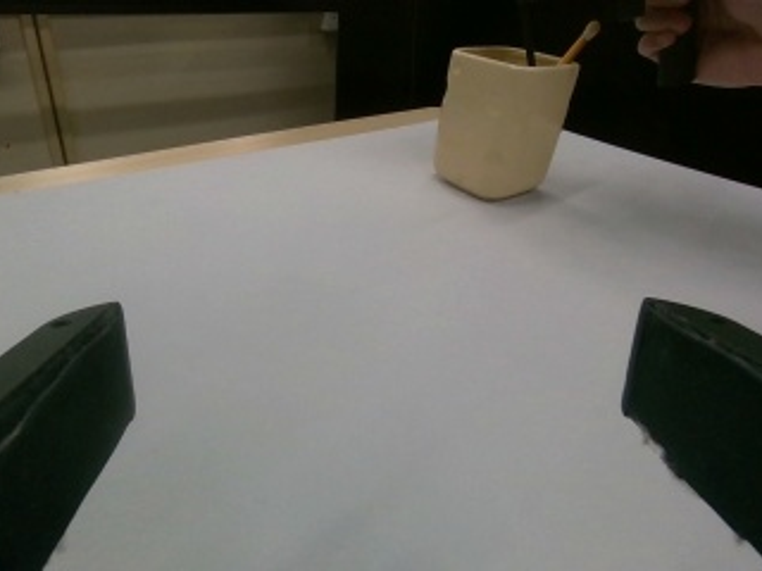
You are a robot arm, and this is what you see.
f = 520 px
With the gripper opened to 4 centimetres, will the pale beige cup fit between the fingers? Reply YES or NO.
NO

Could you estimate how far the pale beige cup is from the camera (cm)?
39.2 centimetres

